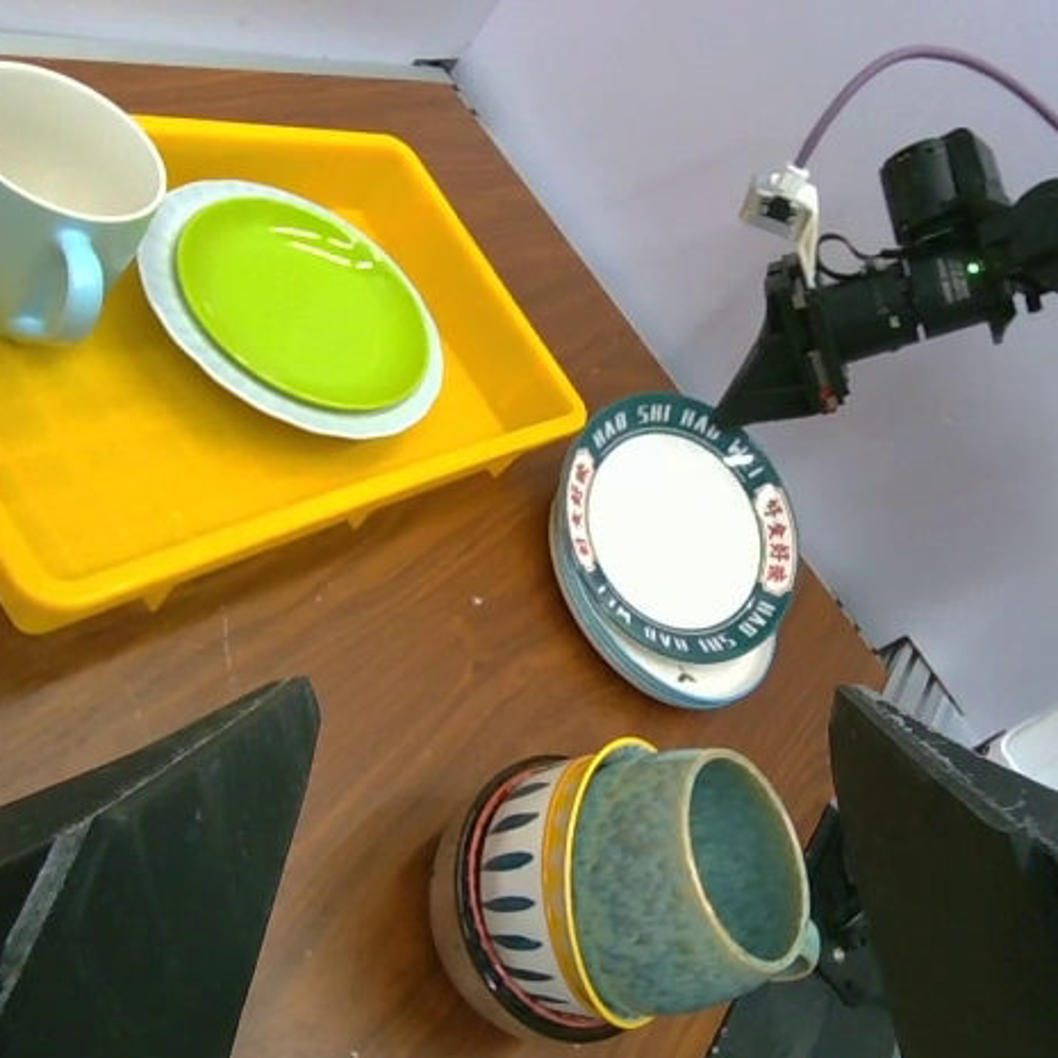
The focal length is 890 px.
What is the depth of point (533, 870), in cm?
36.0
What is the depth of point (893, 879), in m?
0.114
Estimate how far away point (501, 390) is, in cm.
63.0
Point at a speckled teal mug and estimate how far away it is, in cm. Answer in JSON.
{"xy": [690, 893], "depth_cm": 33.2}
